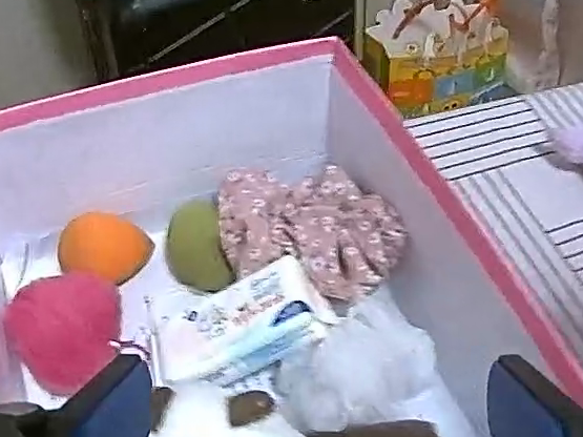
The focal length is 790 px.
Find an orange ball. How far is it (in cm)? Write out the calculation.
Position in the image: (104, 246)
Opposite edges: (58, 236), (149, 258)
Size in pixels = sqrt((149 - 58)^2 + (258 - 236)^2) = 94 px
Actual size: about 5.1 cm
Distance from the camera = focal length * actual size / size in pixels = 790 * 5.1 / 94 = 42.9 cm
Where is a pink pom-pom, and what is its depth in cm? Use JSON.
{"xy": [64, 330], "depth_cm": 35.3}
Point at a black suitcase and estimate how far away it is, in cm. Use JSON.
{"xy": [220, 2], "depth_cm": 93.7}
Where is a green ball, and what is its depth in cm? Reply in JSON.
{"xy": [199, 246], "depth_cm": 40.2}
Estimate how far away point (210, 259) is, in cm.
40.1
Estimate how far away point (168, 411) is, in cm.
27.7
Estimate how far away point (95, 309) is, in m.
0.37
